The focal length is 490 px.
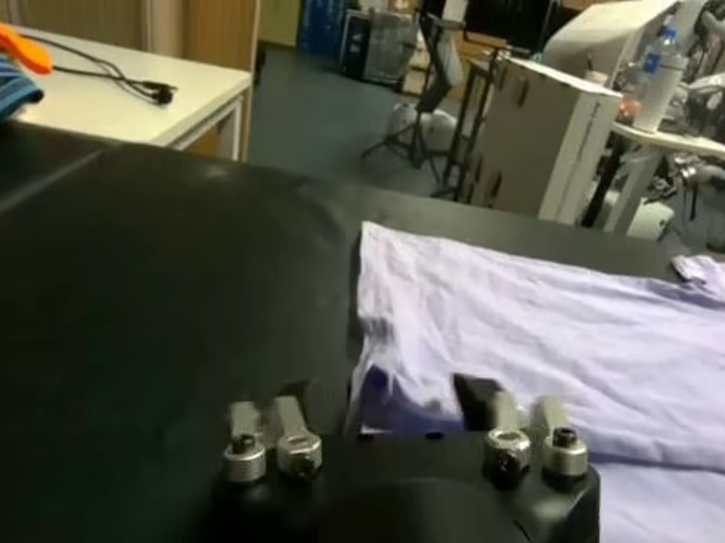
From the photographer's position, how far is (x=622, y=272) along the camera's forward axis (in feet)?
1.603

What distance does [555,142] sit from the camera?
125.0 cm

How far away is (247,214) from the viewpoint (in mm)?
447

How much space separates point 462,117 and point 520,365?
10.450 feet

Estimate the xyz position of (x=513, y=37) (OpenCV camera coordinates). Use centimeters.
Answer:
(61.8, -95.7, 196.5)

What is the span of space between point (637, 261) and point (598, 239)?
5.0 cm

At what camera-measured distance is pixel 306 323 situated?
1.062ft

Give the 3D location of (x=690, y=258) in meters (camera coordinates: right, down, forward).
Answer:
(0.366, -0.014, 0.531)

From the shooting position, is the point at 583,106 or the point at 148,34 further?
the point at 148,34

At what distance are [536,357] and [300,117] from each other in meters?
3.909

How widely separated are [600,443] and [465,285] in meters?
0.160

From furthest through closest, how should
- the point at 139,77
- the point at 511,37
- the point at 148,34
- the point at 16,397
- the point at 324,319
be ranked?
the point at 511,37 > the point at 148,34 > the point at 139,77 > the point at 324,319 > the point at 16,397

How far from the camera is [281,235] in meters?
0.425

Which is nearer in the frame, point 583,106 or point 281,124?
point 583,106

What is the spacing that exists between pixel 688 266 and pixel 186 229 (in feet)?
1.687

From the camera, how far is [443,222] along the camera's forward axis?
51.4cm

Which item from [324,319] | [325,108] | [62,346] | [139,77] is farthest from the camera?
[325,108]

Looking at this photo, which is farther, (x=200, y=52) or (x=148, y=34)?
(x=200, y=52)

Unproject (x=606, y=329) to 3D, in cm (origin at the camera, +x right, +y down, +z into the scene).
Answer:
(19.3, 4.6, 37.9)

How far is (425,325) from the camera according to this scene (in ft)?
1.090

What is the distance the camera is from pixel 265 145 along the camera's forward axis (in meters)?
3.204

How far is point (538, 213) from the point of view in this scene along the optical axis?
131.6cm

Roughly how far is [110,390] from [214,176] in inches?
12.12
